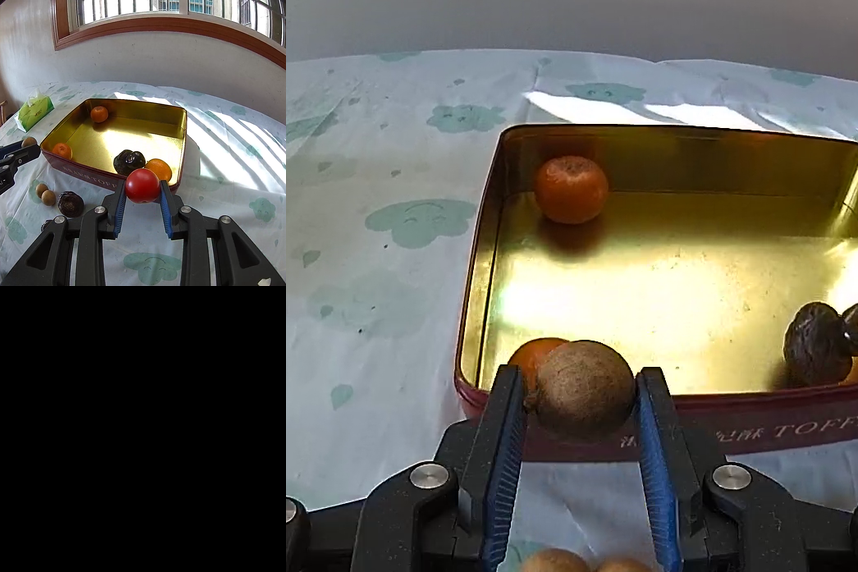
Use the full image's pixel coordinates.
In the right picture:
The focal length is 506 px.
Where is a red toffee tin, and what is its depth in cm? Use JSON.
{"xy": [781, 427], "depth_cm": 17.6}
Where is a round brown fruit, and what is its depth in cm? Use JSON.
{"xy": [583, 387], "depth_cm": 11.0}
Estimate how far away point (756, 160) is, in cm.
30.2
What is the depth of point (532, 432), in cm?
17.5
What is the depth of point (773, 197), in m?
0.321
